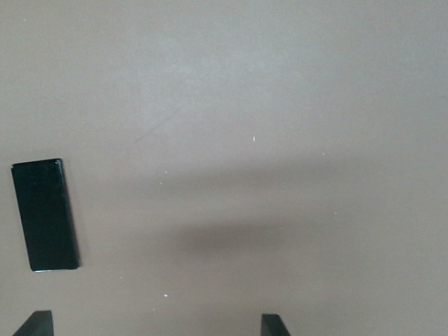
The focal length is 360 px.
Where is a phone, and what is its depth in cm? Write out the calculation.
Position in the image: (38, 179)
Edges: (36, 161), (56, 269)
Size in pixels = sqrt((56 - 36)**2 + (269 - 161)**2) = 110 px
Real size ~ 15.6 cm
Distance from the camera = focal length * real size / size in pixels = 360 * 15.6 / 110 = 51.1 cm
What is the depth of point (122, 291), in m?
0.51
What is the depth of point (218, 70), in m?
0.44
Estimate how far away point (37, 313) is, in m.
0.14
